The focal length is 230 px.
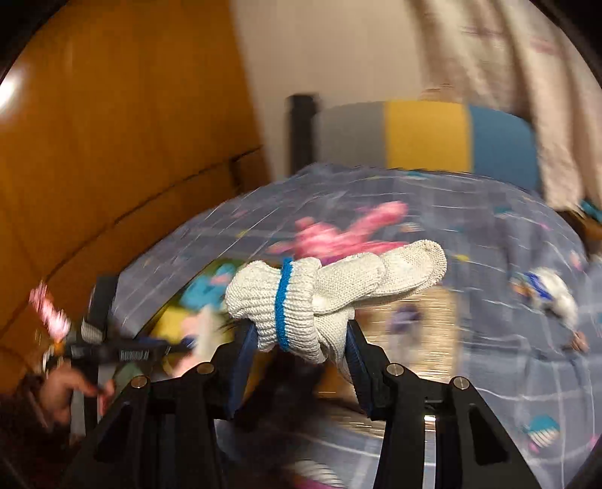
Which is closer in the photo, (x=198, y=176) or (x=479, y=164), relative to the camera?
(x=479, y=164)

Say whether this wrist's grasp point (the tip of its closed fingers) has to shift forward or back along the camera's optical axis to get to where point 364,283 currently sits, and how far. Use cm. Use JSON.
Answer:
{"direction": "back", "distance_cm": 2.3}

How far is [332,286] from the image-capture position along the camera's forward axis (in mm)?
106

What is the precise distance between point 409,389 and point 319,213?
669 mm

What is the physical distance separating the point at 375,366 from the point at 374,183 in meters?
0.814

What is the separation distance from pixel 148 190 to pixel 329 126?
917 mm

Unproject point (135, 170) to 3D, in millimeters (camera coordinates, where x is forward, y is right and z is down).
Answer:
(763, -712, -406)

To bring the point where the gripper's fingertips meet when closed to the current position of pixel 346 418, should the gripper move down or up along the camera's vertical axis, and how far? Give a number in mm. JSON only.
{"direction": "down", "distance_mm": 119}

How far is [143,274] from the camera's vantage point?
651mm

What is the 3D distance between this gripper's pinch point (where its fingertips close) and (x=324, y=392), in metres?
0.094

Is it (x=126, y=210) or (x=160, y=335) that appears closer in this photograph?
(x=160, y=335)

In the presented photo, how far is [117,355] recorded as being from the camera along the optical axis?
18.1 cm

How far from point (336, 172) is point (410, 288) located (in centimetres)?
99.6

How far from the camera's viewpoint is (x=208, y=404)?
0.204ft

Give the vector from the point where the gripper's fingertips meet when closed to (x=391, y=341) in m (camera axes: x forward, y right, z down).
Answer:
(0.065, 0.085, 0.036)

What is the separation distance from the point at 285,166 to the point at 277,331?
158.8 cm

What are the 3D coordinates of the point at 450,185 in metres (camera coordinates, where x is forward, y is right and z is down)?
(0.685, 0.557, -0.288)

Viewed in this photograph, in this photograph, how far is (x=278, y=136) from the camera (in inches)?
54.93

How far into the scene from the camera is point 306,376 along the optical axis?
0.287 meters

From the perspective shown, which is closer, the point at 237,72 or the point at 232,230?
the point at 232,230

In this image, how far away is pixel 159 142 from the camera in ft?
2.725

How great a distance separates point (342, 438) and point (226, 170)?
4.456ft

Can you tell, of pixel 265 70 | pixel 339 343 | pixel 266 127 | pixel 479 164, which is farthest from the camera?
pixel 266 127

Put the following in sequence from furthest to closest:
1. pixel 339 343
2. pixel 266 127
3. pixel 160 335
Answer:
pixel 266 127, pixel 160 335, pixel 339 343

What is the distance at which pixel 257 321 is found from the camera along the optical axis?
0.345 ft

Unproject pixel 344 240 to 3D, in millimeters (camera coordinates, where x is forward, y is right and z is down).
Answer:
(383, 77, -38)

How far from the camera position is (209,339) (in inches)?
12.26
